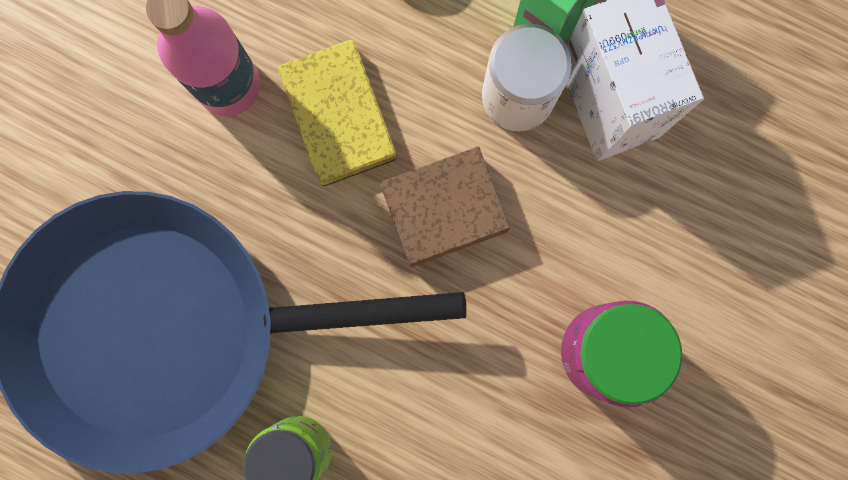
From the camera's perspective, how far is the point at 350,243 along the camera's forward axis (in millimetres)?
983

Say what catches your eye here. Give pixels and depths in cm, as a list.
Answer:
- box (444, 206): 94.4 cm
- bottle (204, 56): 83.3 cm

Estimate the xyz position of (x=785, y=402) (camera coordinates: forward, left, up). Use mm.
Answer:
(969, -320, -144)

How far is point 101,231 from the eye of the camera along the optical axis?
3.203ft

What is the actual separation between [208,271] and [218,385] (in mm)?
102

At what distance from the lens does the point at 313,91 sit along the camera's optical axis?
966mm

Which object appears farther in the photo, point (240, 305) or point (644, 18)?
point (240, 305)

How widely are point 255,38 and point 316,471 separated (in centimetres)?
39.8

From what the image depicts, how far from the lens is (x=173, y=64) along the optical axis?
84.2 cm

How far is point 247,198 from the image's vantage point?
987 millimetres

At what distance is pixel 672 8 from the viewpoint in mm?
1001

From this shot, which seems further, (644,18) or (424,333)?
(424,333)

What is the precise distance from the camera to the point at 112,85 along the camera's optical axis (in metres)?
0.997

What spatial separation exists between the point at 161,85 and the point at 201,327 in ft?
0.733

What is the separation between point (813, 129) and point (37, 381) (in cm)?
72.7

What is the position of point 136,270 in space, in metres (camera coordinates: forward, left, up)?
(0.978, 0.257, -0.027)

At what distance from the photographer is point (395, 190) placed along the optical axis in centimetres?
94.5
